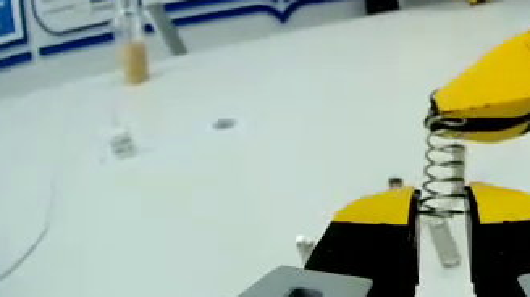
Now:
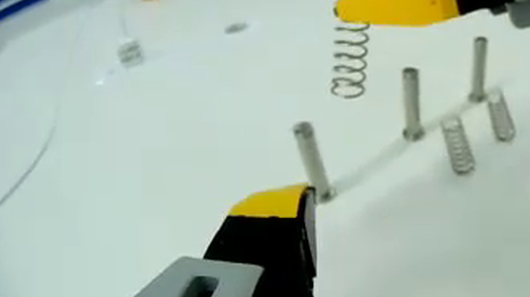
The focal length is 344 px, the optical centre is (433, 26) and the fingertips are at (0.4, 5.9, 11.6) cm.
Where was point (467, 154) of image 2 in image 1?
[453, 249]
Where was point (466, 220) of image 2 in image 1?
out of view
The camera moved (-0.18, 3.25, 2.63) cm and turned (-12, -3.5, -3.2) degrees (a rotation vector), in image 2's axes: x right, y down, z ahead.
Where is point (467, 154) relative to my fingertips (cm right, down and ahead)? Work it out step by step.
Same point in image 1: (453, 249)
Lens distortion: too large to triangulate
Depth by eye ≈ 22.7 cm
Right of the camera ≈ 2.4 cm
Down from the camera ≈ 9.0 cm
From the fingertips = (right, down, depth) - fingertips = (2.4, 9.0, 22.7) - (0.4, 5.9, 11.6) = (2.0, 3.1, 11.1) cm
Would closing now pinch that exact spot? no
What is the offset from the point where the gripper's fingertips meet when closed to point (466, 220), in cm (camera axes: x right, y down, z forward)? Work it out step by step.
Same point in image 1: out of view, so can't triangulate
Depth by eye ≈ 18.0 cm
Right of the camera ≈ 2.0 cm
Down from the camera ≈ 11.5 cm
From the fingertips = (right, down, depth) - fingertips = (2.0, 11.5, 18.0) - (0.4, 5.9, 11.6) = (1.6, 5.6, 6.4) cm
Would closing now pinch that exact spot? no
